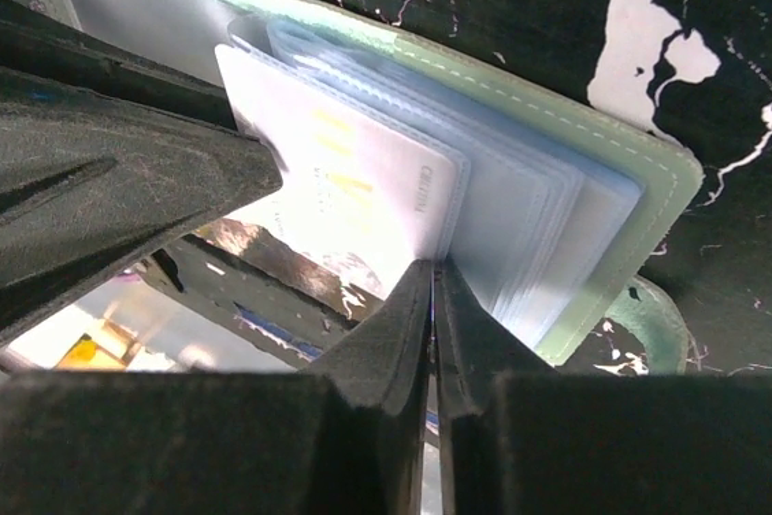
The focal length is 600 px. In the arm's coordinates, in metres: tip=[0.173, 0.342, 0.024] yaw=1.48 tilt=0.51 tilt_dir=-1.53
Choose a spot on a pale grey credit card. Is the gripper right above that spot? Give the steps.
Pale grey credit card: at (336, 181)
Where the gripper would land: (453, 232)
Offset right in the image ~ -0.023 m
Offset up in the image ~ 0.024 m
Image right, in the arm's axes = (cos(yaw), sin(yaw)) = (cos(1.48), sin(1.48)) = (0.091, 0.996)
Image up, in the arm's axes = (-sin(yaw), cos(yaw)) = (-0.996, 0.091)
Move = offset right * image right + offset up * image up = -0.023 * (0.091, 0.996) + 0.024 * (-0.996, 0.091) = (-0.026, -0.021) m
New position = tip + move = (0.173, 0.342) + (-0.026, -0.021) = (0.147, 0.321) m
Distance to move = sqrt((-0.026)**2 + (-0.021)**2) = 0.033 m
Lined up (within 0.02 m)? 0.033 >= 0.02, so no
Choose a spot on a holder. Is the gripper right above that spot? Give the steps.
Holder: at (664, 166)
Where the gripper would land: (453, 232)
Offset right in the image ~ 0.040 m
Offset up in the image ~ 0.057 m
Image right, in the arm's axes = (cos(yaw), sin(yaw)) = (cos(1.48), sin(1.48)) = (0.091, 0.996)
Image up, in the arm's axes = (-sin(yaw), cos(yaw)) = (-0.996, 0.091)
Move = offset right * image right + offset up * image up = 0.040 * (0.091, 0.996) + 0.057 * (-0.996, 0.091) = (-0.053, 0.045) m
New position = tip + move = (0.173, 0.342) + (-0.053, 0.045) = (0.120, 0.387) m
Distance to move = sqrt((-0.053)**2 + 0.045**2) = 0.070 m
Lined up (within 0.02 m)? 0.070 >= 0.02, so no
